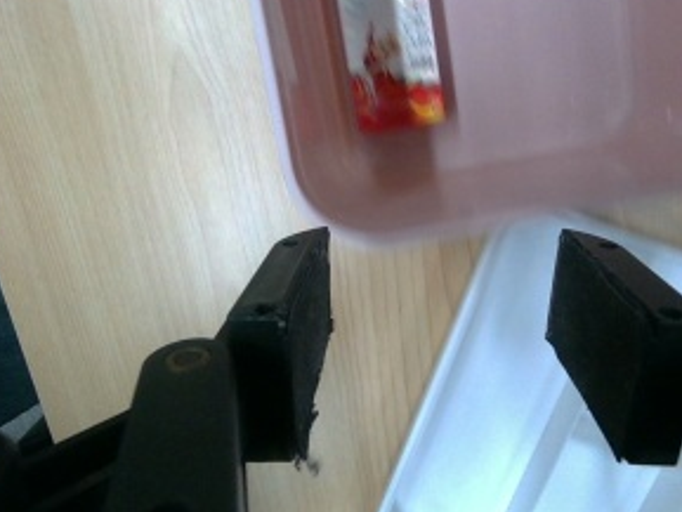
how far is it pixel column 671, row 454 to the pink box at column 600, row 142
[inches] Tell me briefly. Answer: approx 8.4 in
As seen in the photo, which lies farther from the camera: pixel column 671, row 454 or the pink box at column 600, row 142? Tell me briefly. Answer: It would be the pink box at column 600, row 142.
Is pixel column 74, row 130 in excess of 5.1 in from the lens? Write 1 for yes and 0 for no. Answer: 1
